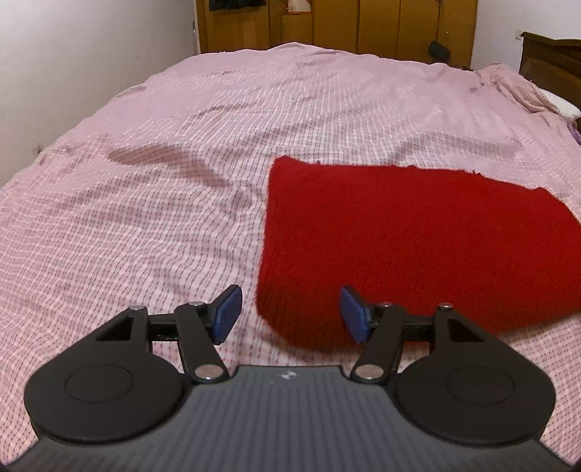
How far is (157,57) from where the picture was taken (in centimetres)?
213.8

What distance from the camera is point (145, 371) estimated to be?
55 millimetres

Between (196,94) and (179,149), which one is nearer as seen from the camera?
(179,149)

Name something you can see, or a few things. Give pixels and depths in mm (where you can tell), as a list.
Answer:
- pink checked bedspread (145, 218): 292 mm
- red cloth (418, 240)

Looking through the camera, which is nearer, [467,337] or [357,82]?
[467,337]

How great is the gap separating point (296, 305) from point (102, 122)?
722mm

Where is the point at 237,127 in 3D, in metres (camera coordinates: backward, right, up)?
(-0.432, -0.091, 0.170)

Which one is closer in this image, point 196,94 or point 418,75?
point 196,94

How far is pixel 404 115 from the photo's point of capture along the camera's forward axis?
1.621ft

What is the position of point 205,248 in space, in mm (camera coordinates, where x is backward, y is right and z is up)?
(-256, -84, -19)

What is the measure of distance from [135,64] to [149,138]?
7.714ft

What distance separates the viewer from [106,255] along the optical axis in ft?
0.817

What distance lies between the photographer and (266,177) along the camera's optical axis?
1.120 ft

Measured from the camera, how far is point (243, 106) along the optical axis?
52.1cm

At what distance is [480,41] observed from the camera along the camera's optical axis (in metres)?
1.590

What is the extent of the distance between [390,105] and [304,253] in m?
0.511

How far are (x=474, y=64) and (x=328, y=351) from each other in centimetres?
295.1

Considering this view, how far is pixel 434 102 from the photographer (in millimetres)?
569
